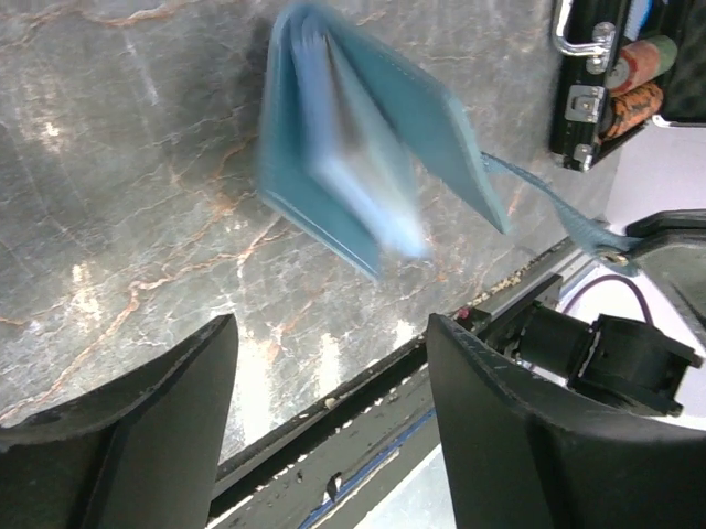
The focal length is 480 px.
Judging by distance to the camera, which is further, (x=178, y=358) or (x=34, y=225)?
(x=34, y=225)

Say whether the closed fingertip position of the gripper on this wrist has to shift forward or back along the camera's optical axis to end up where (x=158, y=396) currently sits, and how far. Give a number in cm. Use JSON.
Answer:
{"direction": "back", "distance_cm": 6.6}

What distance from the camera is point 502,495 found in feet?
0.28

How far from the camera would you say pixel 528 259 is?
19.45 inches

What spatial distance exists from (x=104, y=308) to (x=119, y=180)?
46mm

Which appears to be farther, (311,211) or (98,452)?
(311,211)

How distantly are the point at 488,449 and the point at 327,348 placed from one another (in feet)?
0.62

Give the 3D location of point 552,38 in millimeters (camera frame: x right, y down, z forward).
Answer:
(150, -171, 364)

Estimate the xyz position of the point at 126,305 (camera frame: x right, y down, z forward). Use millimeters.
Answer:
(-83, 15, 172)

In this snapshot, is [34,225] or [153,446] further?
[34,225]

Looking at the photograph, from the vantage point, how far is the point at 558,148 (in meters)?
0.42

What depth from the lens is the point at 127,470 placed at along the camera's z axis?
0.228 ft

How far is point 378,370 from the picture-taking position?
333mm

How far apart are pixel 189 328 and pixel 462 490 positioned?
0.13 m

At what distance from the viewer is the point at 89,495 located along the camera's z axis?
5.9cm

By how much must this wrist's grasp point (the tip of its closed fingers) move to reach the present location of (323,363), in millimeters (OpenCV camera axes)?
(-10, 39, 129)

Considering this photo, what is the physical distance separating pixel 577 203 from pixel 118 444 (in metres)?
0.58

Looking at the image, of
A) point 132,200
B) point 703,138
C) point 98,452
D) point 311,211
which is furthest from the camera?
point 703,138

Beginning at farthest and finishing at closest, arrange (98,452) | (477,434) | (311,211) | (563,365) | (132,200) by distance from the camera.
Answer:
(563,365)
(311,211)
(132,200)
(477,434)
(98,452)

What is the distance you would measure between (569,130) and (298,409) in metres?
0.32

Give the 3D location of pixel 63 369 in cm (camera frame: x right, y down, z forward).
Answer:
(-10.1, 3.7, 16.2)

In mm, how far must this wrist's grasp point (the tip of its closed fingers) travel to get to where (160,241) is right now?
75

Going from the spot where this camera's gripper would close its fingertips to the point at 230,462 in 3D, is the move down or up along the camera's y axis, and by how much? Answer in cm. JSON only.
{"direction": "down", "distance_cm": 8.4}

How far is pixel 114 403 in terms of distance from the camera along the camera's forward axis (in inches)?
3.09

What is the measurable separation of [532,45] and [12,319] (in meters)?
0.36

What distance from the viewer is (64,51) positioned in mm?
133

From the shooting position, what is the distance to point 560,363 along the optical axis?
480 mm
